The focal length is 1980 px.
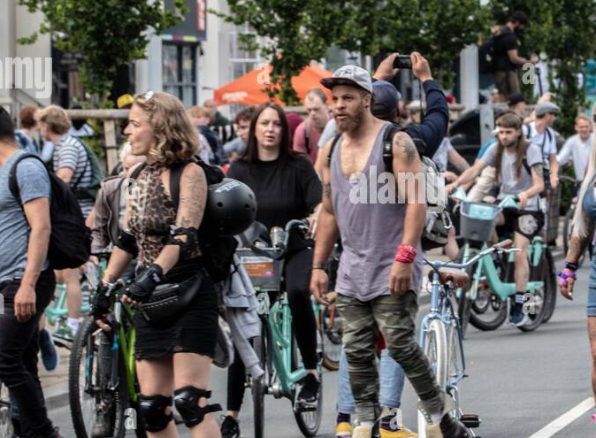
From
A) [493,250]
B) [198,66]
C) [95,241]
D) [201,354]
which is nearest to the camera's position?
[201,354]

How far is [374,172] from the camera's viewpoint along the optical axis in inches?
371

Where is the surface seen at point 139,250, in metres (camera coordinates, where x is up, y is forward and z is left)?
(-0.14, 8.48, 0.68)

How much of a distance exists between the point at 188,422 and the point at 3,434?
347cm

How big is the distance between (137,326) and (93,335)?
8.87 feet

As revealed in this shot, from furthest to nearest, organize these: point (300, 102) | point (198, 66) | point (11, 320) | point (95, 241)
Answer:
point (198, 66) → point (300, 102) → point (95, 241) → point (11, 320)

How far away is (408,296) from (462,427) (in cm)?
82

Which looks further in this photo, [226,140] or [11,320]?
[226,140]

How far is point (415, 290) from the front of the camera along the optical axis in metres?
9.63

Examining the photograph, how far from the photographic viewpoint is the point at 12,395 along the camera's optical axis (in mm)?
10292

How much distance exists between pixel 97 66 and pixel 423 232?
13893 mm

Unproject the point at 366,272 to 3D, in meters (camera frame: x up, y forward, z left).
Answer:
(-0.26, 9.56, -0.33)

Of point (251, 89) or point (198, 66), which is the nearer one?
point (251, 89)

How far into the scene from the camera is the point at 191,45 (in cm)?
3629

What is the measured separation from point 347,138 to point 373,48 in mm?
19323

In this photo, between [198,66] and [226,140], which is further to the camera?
[198,66]

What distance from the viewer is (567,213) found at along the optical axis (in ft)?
92.8

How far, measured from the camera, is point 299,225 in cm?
1173

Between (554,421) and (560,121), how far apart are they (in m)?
23.0

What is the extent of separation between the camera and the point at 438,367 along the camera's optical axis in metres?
10.8

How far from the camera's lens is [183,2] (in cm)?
2401

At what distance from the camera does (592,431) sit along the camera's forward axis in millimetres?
11491

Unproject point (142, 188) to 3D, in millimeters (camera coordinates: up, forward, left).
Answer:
(127, 8396, 655)
